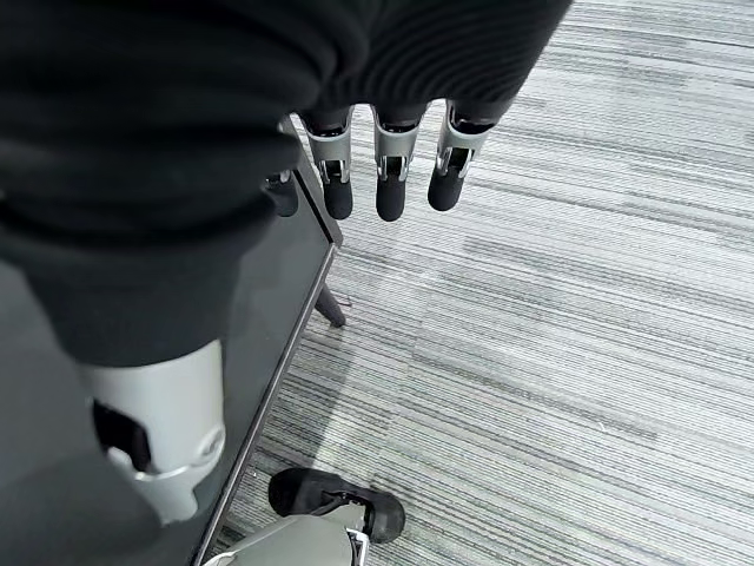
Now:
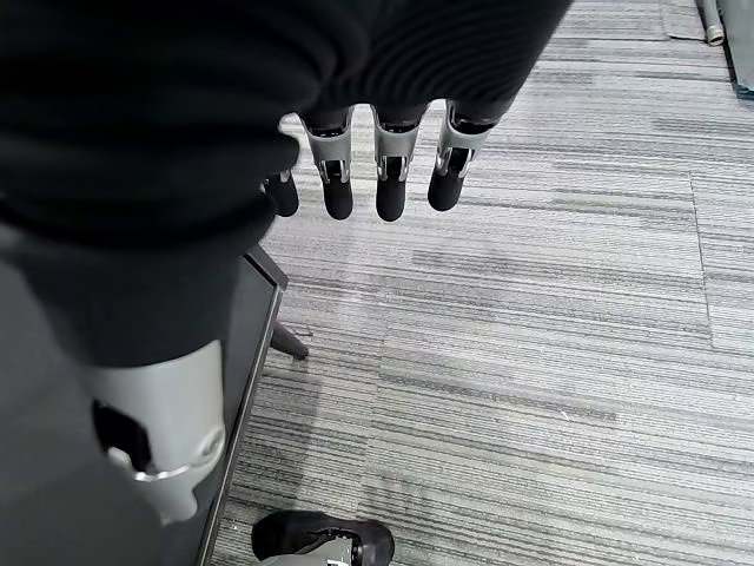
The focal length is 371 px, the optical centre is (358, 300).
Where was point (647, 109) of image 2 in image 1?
[742, 120]
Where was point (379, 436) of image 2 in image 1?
[404, 414]
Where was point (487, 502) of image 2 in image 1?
[504, 499]
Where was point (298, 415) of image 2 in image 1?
[328, 380]
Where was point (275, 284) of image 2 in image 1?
[330, 241]
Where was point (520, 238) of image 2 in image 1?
[581, 238]
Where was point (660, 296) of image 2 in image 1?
[726, 320]
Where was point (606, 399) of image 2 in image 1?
[649, 417]
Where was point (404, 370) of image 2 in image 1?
[438, 354]
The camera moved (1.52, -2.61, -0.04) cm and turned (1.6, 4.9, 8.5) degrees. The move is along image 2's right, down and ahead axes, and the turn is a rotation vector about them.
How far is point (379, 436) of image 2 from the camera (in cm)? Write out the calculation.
Match in image 1: (404, 414)
Lens distortion: small
With the camera's turn undone = (404, 414) rotated by (-1.6, -4.9, -8.5) degrees = (389, 419)
Shift in y = 419 - 436 = -17 px
Pixels from centre = 419 - 300 = 119 px
Depth = (focal length * move down - pixels from centre * move ahead) / shift = (371 * (-2.61) - 119 * (-0.04)) / (-17) = (-968.31 - (-4.76)) / (-17) = -963.55 / (-17) = 56.7 cm
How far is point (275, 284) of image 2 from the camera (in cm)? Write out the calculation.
Match in image 1: (330, 241)
Lens distortion: small
With the camera's turn undone = (330, 241) rotated by (-1.6, -4.9, -8.5) degrees = (290, 258)
Shift in y = 258 - 284 = -26 px
Pixels from centre = 258 - 300 = -42 px
Depth = (focal length * move down - pixels from centre * move ahead) / shift = (371 * (-2.61) - (-42) * (-0.04)) / (-26) = (-968.31 - 1.68) / (-26) = -969.99 / (-26) = 37.3 cm
